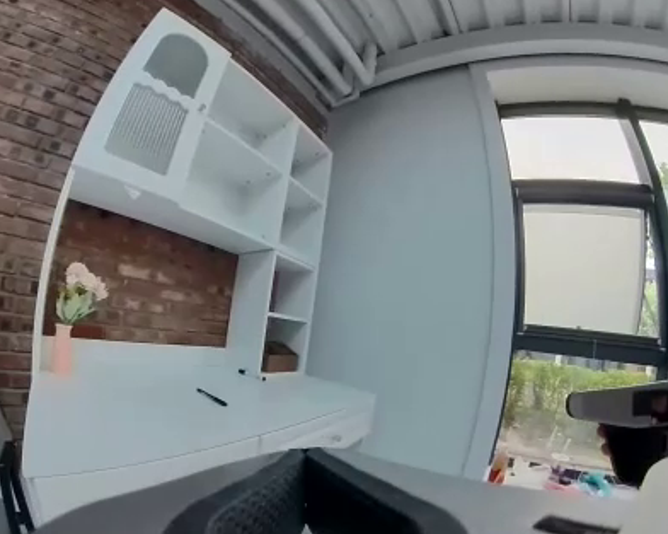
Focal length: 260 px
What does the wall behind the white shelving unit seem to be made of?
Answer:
It seems to be made of brick.
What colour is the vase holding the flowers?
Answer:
Pink
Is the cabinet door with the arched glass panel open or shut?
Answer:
The cabinet door is shut.
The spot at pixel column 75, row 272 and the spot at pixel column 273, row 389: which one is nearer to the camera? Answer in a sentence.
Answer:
The nearer one is the spot at pixel column 75, row 272.
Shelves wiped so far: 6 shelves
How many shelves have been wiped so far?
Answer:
So far, 6 shelves have been wiped.
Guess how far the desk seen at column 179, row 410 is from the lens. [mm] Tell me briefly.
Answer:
419 millimeters, roughly.
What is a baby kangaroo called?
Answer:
A joey
